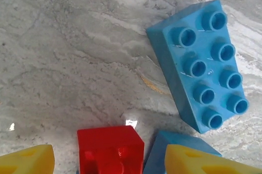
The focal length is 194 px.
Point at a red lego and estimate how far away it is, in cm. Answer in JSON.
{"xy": [110, 171], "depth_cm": 9.7}
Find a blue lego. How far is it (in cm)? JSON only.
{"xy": [158, 148], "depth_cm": 11.5}
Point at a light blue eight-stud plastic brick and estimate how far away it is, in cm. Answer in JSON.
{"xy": [200, 67], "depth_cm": 9.4}
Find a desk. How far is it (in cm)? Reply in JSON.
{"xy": [45, 38], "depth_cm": 9.5}
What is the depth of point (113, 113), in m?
0.113
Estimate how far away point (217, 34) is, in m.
0.093
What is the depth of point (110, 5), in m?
0.097
